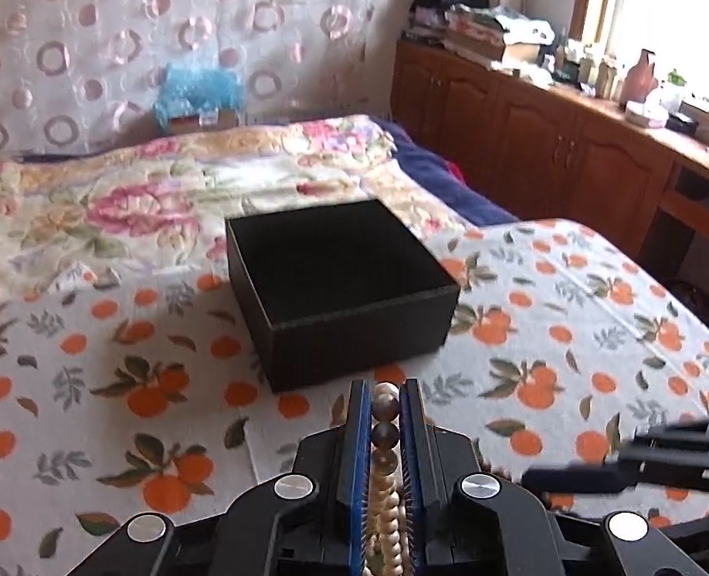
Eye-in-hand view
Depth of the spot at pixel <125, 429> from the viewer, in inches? 10.0 in
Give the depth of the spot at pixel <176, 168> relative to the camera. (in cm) 120.8 cm
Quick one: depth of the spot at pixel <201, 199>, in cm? 108.5 cm
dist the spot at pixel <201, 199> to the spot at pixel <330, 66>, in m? 1.289 m
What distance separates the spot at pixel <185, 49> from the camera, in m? 1.778 m
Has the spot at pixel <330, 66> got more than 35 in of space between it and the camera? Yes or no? Yes
